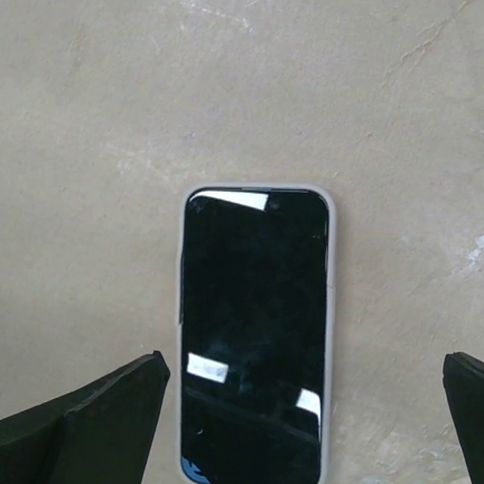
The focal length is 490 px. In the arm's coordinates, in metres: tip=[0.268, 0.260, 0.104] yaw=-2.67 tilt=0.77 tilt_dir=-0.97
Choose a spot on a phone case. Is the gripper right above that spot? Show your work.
Phone case: pixel (331, 312)
Going straight down, the gripper lands at: (328, 298)
Gap right in the image ≈ 0.001 m
Gap up in the image ≈ -0.006 m
Image right, in the arm's axes = (cos(yaw), sin(yaw)) = (cos(-2.67), sin(-2.67)) = (-0.891, -0.454)
Image up, in the arm's axes = (-sin(yaw), cos(yaw)) = (0.454, -0.891)
Move = gap right × image right + gap up × image up = 0.001 × (-0.891, -0.454) + (-0.006) × (0.454, -0.891) = (-0.004, 0.005) m
Goal = tip + move = (0.268, 0.260) + (-0.004, 0.005) = (0.264, 0.265) m
Length of the move = √((-0.004)² + 0.005²) = 0.006 m
Lined up (within 0.02 m)? 0.006 < 0.02, so yes
